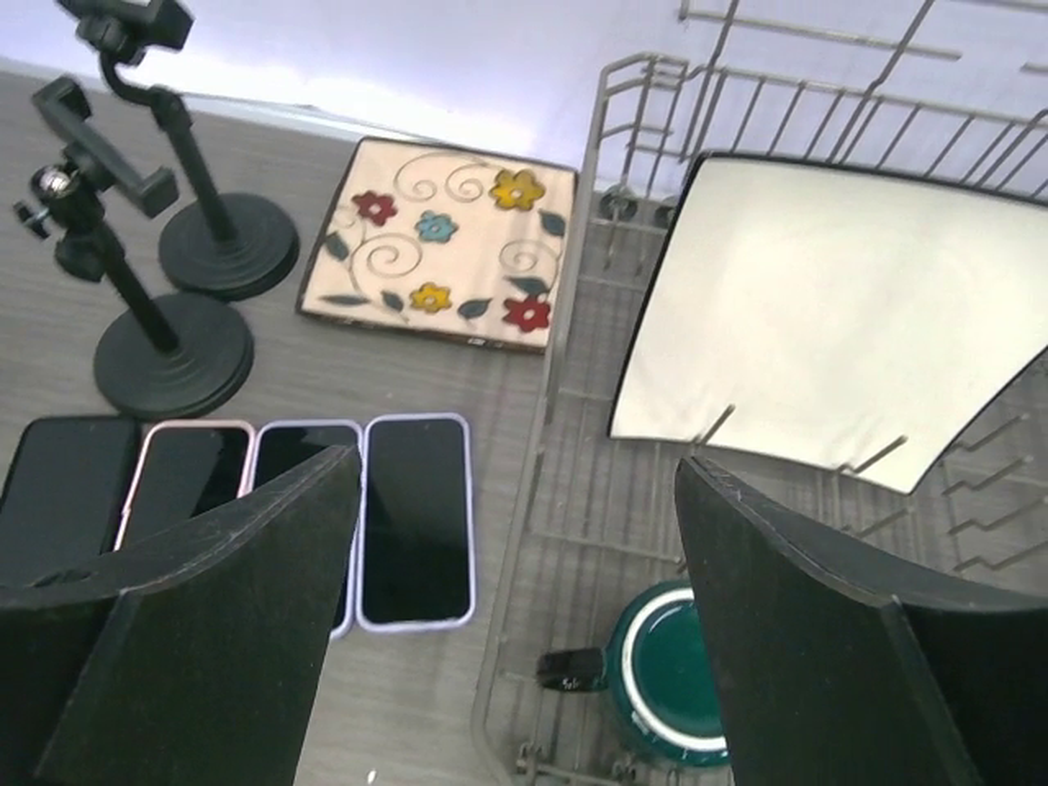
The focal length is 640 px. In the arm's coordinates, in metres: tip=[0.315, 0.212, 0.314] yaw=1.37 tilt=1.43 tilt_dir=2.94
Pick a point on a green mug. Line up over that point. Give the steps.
Green mug: at (680, 672)
Going straight down, the gripper lands at: (491, 671)
Error right in the image ≈ 0.084 m
Error up in the image ≈ -0.017 m
Image right, in the arm's axes = (cos(yaw), sin(yaw)) = (cos(1.37), sin(1.37)) = (0.199, 0.980)
Image up, in the arm's axes = (-sin(yaw), cos(yaw)) = (-0.980, 0.199)
Move = error right × image right + error up × image up = 0.084 × (0.199, 0.980) + (-0.017) × (-0.980, 0.199) = (0.033, 0.079) m
Target = tip + move = (0.315, 0.212) + (0.033, 0.079) = (0.348, 0.291) m
Length of the move = √(0.033² + 0.079²) = 0.086 m
Lined up already (within 0.02 m)? 0.086 ≥ 0.02, so no
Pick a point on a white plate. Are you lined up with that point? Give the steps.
White plate: at (835, 313)
Going straight down, the gripper lands at: (491, 671)
Error right in the image ≈ 0.174 m
Error up in the image ≈ 0.154 m
Image right, in the arm's axes = (cos(yaw), sin(yaw)) = (cos(1.37), sin(1.37)) = (0.199, 0.980)
Image up, in the arm's axes = (-sin(yaw), cos(yaw)) = (-0.980, 0.199)
Move = error right × image right + error up × image up = 0.174 × (0.199, 0.980) + 0.154 × (-0.980, 0.199) = (-0.116, 0.201) m
Target = tip + move = (0.315, 0.212) + (-0.116, 0.201) = (0.199, 0.413) m
Length of the move = √((-0.116)² + 0.201²) = 0.232 m
Lined up (within 0.02 m)? 0.232 ≥ 0.02, so no
